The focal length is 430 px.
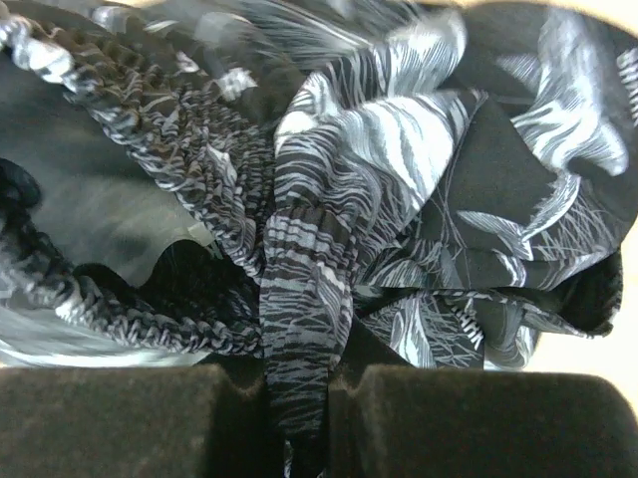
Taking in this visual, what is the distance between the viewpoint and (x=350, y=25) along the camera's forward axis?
0.188 metres

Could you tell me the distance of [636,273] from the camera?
0.778ft

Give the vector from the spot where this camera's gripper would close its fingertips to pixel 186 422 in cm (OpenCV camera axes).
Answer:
(-0.7, -0.2, -11.3)

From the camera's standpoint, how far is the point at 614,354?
0.829ft

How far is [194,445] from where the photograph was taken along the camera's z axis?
0.122 ft

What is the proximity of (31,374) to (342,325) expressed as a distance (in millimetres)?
65

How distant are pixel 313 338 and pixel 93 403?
0.192ft

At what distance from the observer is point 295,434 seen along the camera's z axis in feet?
0.264

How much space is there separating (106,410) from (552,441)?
0.033 metres

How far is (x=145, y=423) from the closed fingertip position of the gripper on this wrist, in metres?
0.118

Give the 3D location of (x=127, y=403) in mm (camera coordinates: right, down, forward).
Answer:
(-14, 12, 32)

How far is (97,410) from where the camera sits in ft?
0.103

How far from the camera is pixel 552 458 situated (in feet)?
0.098

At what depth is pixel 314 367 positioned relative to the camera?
8.4 cm

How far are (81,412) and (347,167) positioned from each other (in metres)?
0.100

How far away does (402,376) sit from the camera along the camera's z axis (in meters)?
0.038

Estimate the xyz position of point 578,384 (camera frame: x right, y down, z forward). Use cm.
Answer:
(2.0, 1.1, 3.3)

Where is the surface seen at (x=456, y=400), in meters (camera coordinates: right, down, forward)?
(0.010, 0.012, 0.033)
